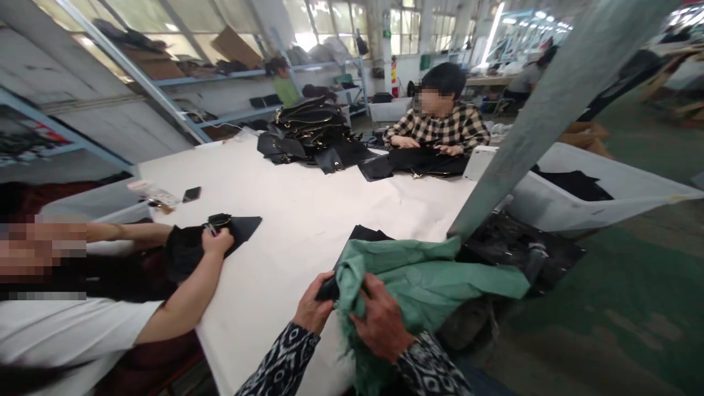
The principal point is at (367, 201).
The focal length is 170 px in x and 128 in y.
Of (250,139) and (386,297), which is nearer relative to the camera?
(386,297)

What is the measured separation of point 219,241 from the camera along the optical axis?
0.602m

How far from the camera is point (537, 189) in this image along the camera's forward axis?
2.767ft

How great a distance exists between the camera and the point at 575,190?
3.602ft

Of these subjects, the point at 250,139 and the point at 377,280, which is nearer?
the point at 377,280

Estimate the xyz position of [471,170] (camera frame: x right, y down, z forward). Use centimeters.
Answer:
(21.1, -8.3, 34.7)

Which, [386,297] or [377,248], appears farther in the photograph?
[377,248]

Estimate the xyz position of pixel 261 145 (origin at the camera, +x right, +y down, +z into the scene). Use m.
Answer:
(-0.741, -0.522, 1.195)

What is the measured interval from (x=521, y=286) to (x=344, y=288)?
423 millimetres

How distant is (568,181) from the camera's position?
109.8 centimetres

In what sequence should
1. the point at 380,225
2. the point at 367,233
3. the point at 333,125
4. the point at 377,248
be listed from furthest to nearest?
the point at 333,125 > the point at 380,225 > the point at 367,233 > the point at 377,248

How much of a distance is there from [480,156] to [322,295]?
449 millimetres

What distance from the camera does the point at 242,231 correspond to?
2.272 ft

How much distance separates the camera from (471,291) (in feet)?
1.158

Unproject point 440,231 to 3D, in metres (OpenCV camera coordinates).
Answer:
(0.245, 0.134, 0.573)

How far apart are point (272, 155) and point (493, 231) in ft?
4.746

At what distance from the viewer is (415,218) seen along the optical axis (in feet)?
2.070

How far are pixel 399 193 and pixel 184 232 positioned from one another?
0.829 metres

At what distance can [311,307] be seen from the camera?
0.303 meters

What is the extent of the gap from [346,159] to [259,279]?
0.855m

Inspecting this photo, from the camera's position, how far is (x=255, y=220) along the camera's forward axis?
74.1 centimetres

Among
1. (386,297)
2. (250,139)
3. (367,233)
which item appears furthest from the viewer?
(250,139)

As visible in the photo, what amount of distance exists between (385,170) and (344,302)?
31.48 inches
